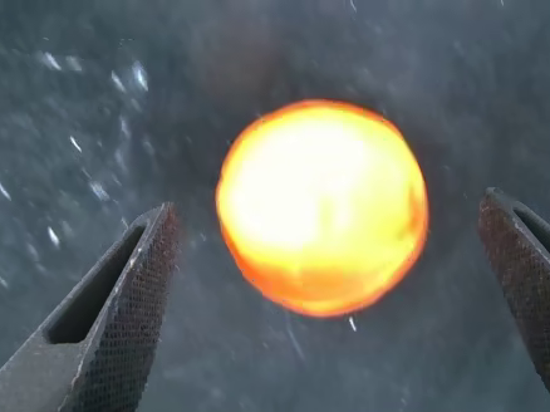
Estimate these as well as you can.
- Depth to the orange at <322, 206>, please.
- 110 mm.
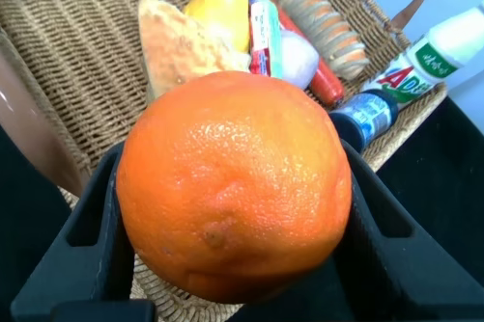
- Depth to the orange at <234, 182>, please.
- 70 mm.
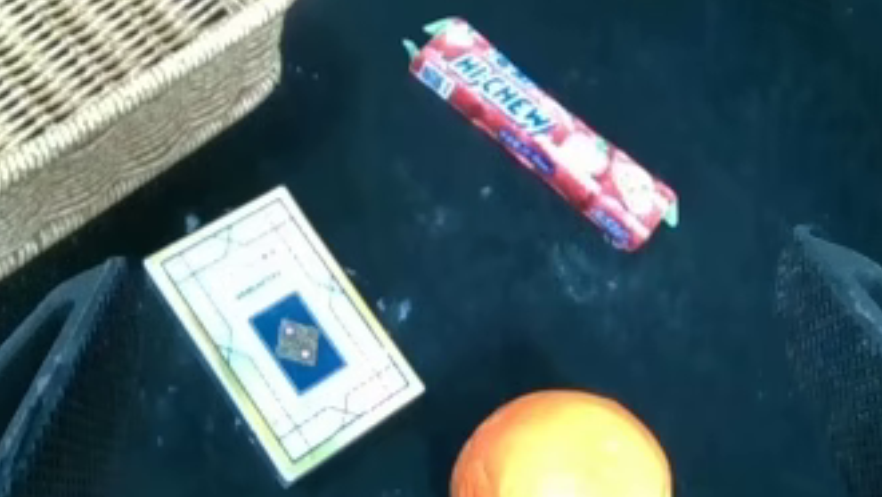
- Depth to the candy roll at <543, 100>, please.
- 363 mm.
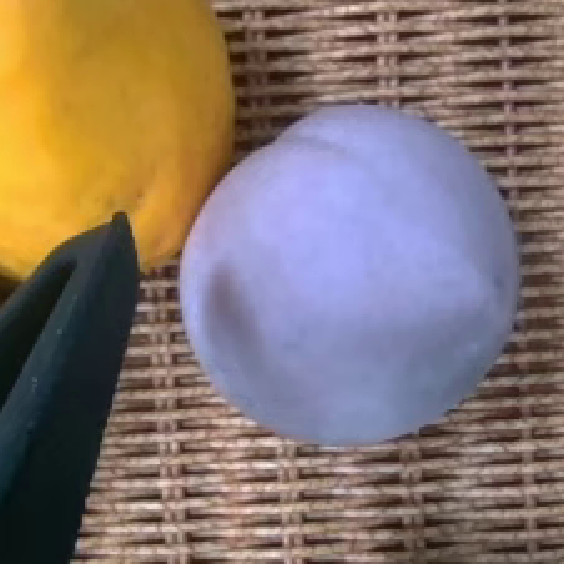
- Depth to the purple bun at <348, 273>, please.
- 144 mm.
